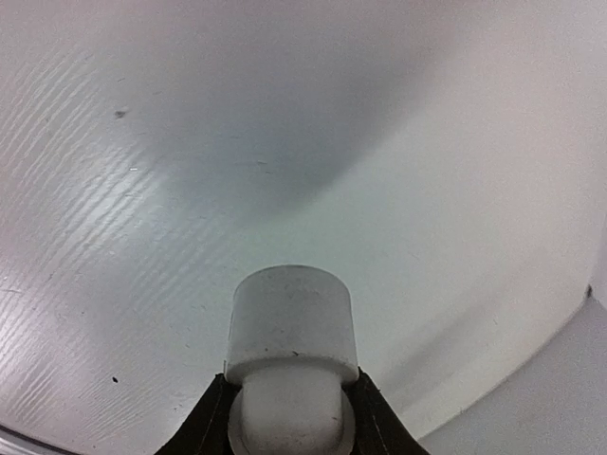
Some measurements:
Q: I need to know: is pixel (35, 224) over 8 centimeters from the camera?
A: yes
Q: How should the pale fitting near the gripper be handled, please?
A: Please hold it gently but securely around its sides, and avoid scraping it against the nearby surface.
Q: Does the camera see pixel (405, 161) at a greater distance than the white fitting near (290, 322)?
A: yes
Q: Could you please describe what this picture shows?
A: A pale, rounded fitting with a wider collar is seen at the bottom of the view, between dark gripper parts, against a smooth, light-coloured surface with a few small dark marks.
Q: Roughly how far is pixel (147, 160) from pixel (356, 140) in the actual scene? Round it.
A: Approximately 9 centimeters.
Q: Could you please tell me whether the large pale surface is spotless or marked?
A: Marked with small specks
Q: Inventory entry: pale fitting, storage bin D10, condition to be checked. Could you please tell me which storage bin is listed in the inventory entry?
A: The storage bin listed is D10.
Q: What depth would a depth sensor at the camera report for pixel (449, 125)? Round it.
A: The depth is 15 centimeters.
